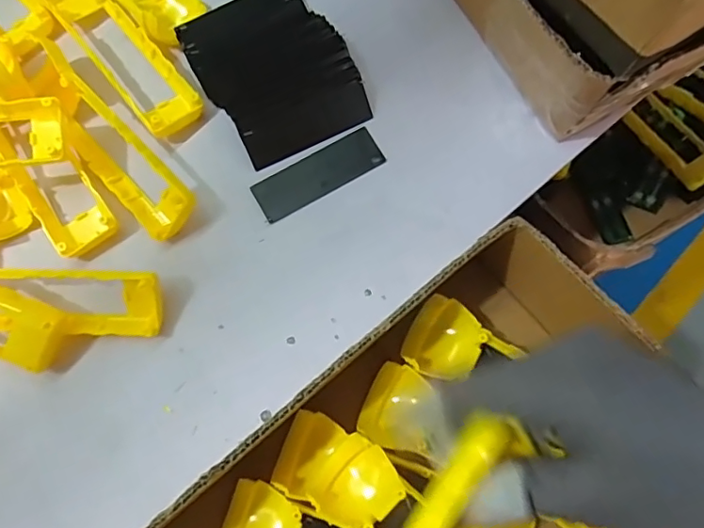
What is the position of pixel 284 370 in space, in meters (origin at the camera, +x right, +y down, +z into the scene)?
(-0.044, 0.068, 0.342)

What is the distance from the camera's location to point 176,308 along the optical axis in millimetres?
349

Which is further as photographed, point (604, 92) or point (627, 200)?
point (627, 200)

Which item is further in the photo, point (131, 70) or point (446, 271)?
point (131, 70)

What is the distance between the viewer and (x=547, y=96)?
0.359 meters

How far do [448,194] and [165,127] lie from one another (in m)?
0.202

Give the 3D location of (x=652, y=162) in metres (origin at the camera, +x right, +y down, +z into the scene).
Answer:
(0.320, -0.109, 0.592)

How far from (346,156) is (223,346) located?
6.06 inches

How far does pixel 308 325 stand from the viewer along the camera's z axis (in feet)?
1.145

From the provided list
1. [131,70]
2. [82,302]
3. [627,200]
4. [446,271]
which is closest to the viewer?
[446,271]

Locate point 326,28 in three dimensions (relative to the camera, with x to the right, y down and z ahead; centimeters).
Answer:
(-1.9, -16.7, 37.3)

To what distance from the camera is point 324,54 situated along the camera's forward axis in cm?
37.1

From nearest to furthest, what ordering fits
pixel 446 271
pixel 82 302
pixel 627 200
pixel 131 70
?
pixel 446 271
pixel 82 302
pixel 131 70
pixel 627 200

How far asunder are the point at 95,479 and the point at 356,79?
0.313 m

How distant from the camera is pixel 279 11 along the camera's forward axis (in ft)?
1.244

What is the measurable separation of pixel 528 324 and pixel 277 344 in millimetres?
178

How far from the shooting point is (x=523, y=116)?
0.388 metres

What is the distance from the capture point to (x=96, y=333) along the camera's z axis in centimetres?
33.5

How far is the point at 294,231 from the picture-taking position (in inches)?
14.19

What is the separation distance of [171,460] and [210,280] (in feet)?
0.382

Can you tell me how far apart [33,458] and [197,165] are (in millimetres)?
218

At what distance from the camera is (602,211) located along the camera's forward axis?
1.917 feet

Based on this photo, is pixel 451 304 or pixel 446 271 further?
pixel 451 304
